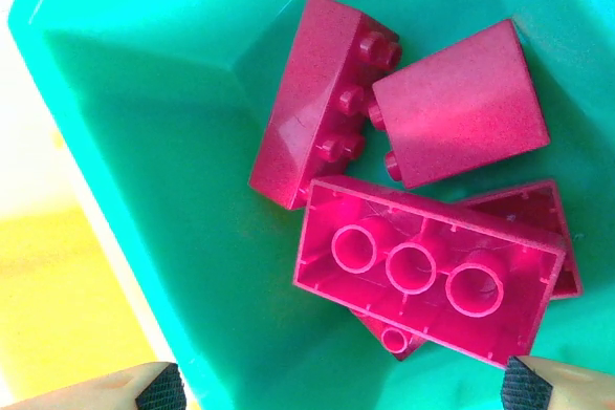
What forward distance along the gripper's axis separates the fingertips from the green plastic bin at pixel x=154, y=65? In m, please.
Around 0.09 m forward.

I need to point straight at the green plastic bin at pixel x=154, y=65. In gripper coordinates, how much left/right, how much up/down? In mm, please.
It's 67 mm to the left and 61 mm up in the gripper's frame.

